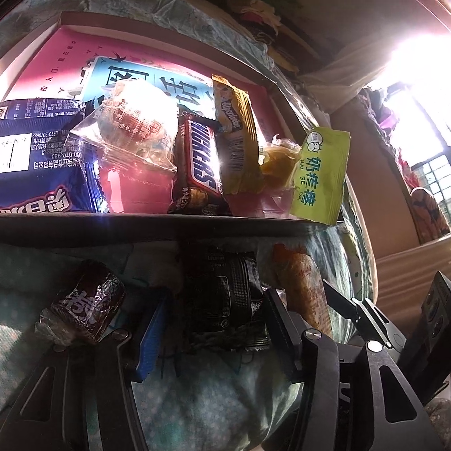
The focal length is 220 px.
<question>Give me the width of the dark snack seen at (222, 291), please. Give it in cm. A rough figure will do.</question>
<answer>4cm</answer>
